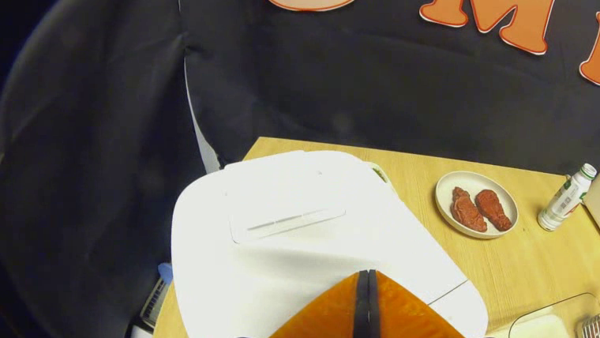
How far is it from the point at (421, 130) over to the white rice cooker at pixel (303, 233)? Round it. -> 60 cm
Report the depth value at the white rice cooker at pixel (303, 233). Round it. -> 19 cm
What distance separates the point at (307, 245) from the camera? Round it. -> 18 cm
How far are the point at (207, 287) and the point at (432, 5) from each other? Round it. -> 68 cm
Not the pixel distance, the real one: how far is the point at (181, 254) from the point at (152, 194)? Round it. -> 67 cm
For my depth test, please say which of the point at (207, 287) and the point at (432, 5) is the farther object. -> the point at (432, 5)
Which is the closer of the two, the point at (421, 130) or the point at (181, 254)? -> the point at (181, 254)
